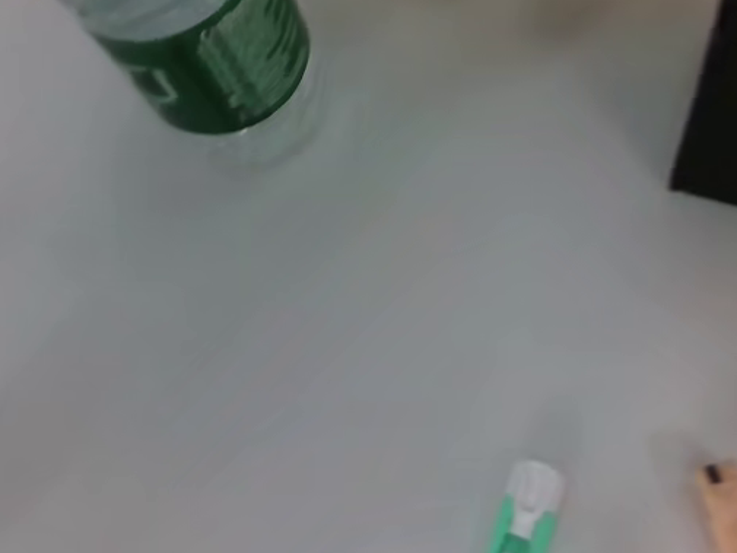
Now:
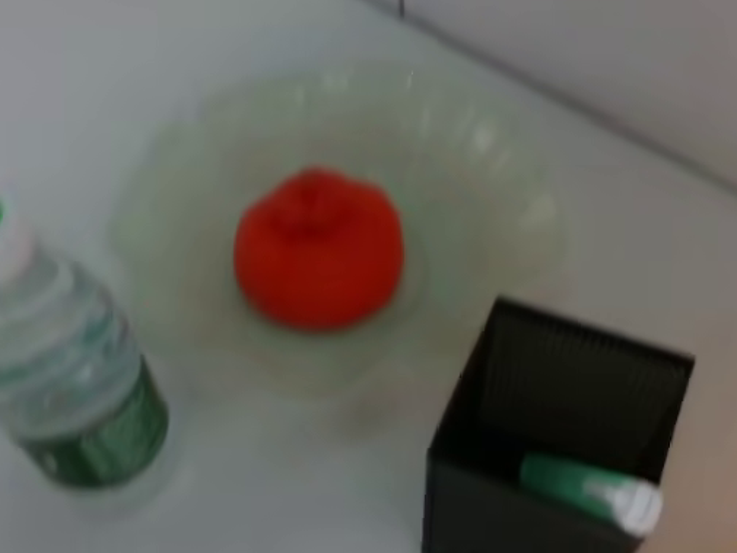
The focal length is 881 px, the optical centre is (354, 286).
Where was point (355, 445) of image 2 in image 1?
[560, 54]
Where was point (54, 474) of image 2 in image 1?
[174, 106]
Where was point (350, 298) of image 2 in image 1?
out of view
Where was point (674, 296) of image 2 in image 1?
out of view
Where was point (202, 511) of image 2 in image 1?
[364, 154]
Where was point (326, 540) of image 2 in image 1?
[531, 175]
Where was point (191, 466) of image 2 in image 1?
[344, 101]
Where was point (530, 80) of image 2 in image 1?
out of view
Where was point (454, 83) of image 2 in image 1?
out of view
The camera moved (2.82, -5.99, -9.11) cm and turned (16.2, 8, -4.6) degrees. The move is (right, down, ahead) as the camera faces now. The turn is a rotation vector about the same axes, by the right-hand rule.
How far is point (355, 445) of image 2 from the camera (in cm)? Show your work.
In image 1: (560, 54)
Lens distortion: small
With the camera's turn undone = (560, 54) rotated by (-16.2, -8, 4.6) degrees = (436, 322)
Shift in y = 322 - 445 = -123 px
Pixels from centre = 322 - 286 = 36 px
Depth = (focal length * move down - pixels from centre * move ahead) / shift = (881 * (-5.99) - 36 * (-9.11)) / (-123) = (-5277.19 - (-327.96)) / (-123) = -4949.23 / (-123) = 40.2 cm
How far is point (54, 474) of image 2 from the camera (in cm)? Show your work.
In image 1: (174, 106)
Lens distortion: small
With the camera's turn undone = (174, 106) rotated by (-16.2, -8, 4.6) degrees = (51, 337)
Shift in y = 337 - 474 = -137 px
Pixels from centre = 337 - 286 = 51 px
Depth = (focal length * move down - pixels from centre * move ahead) / shift = (881 * (-5.99) - 51 * (-9.11)) / (-137) = (-5277.19 - (-464.61)) / (-137) = -4812.58 / (-137) = 35.1 cm
